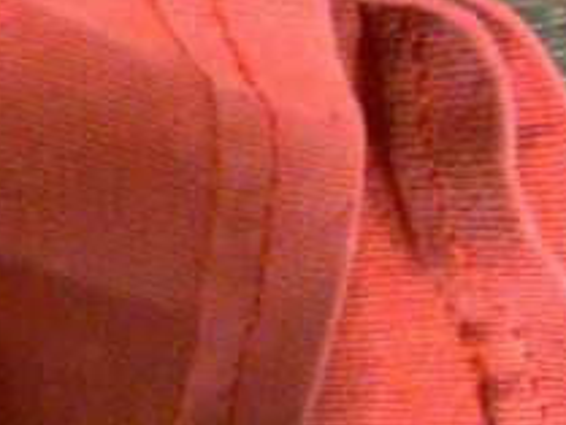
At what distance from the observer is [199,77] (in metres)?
0.09

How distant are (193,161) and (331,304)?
0.064ft

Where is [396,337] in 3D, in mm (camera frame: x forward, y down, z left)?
(90, 13, -11)

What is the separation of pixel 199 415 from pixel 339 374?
15 millimetres

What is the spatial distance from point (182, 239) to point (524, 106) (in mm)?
35

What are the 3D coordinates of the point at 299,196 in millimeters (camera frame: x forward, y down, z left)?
(85, -1, -1)

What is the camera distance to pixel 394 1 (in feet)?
0.27

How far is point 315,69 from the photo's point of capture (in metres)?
0.08

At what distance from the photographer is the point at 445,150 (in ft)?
0.28

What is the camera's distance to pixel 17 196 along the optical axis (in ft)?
0.29

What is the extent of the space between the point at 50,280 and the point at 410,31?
0.142 feet

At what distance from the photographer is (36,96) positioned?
88mm

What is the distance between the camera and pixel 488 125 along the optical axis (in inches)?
3.36

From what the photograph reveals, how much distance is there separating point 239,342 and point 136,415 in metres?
0.01

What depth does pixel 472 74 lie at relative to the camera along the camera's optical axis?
0.278 feet

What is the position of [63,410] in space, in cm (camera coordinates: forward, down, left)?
(8.9, 2.1, 2.3)

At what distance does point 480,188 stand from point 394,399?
2.3 centimetres

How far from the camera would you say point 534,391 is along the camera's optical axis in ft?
0.29
